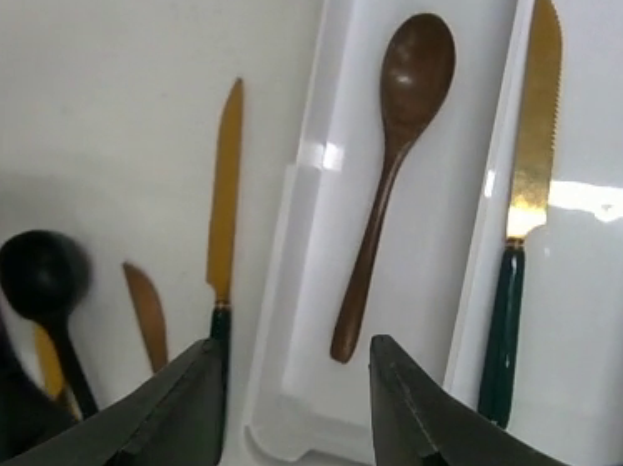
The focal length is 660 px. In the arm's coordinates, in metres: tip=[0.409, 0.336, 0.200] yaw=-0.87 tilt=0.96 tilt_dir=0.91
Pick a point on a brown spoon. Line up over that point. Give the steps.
Brown spoon: pixel (390, 180)
Spot straight below the gripper: (409, 326)
Gap right in the picture: about -0.006 m
Gap up in the picture: about 0.067 m
Picture right, in the arm's axes = (cos(yaw), sin(yaw)) = (cos(-0.87), sin(-0.87)) = (0.645, -0.764)
Picture up, in the arm's axes = (-sin(yaw), cos(yaw)) = (0.764, 0.645)
Move = gap right * picture right + gap up * picture up = -0.006 * (0.645, -0.764) + 0.067 * (0.764, 0.645) = (0.047, 0.048) m
Target = tip + move = (0.409, 0.336) + (0.047, 0.048) = (0.456, 0.384) m
Length of the move = sqrt(0.047^2 + 0.048^2) = 0.067 m
Lined up before the move (within 0.02 m)? 0.067 >= 0.02, so no
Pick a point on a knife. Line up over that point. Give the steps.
Knife: pixel (523, 180)
Spot straight below the gripper: (409, 326)
Gap right in the picture: about 0.052 m
Gap up in the picture: about 0.063 m
Picture right, in the arm's axes = (cos(yaw), sin(yaw)) = (cos(-0.87), sin(-0.87)) = (0.645, -0.764)
Picture up, in the arm's axes = (-sin(yaw), cos(yaw)) = (0.764, 0.645)
Move = gap right * picture right + gap up * picture up = 0.052 * (0.645, -0.764) + 0.063 * (0.764, 0.645) = (0.082, 0.001) m
Target = tip + move = (0.409, 0.336) + (0.082, 0.001) = (0.491, 0.337) m
Length of the move = sqrt(0.082^2 + 0.001^2) = 0.082 m
Lined up before the move (within 0.02 m)? 0.082 >= 0.02, so no
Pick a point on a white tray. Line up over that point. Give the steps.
White tray: pixel (302, 430)
Spot straight below the gripper: (409, 326)
Gap right in the picture: about -0.053 m
Gap up in the picture: about -0.051 m
Picture right, in the arm's axes = (cos(yaw), sin(yaw)) = (cos(-0.87), sin(-0.87)) = (0.645, -0.764)
Picture up, in the arm's axes = (-sin(yaw), cos(yaw)) = (0.764, 0.645)
Move = gap right * picture right + gap up * picture up = -0.053 * (0.645, -0.764) + (-0.051) * (0.764, 0.645) = (-0.073, 0.008) m
Target = tip + move = (0.409, 0.336) + (-0.073, 0.008) = (0.336, 0.344) m
Length of the move = sqrt((-0.073)^2 + 0.008^2) = 0.073 m
Lined up before the move (within 0.02 m)? 0.073 >= 0.02, so no
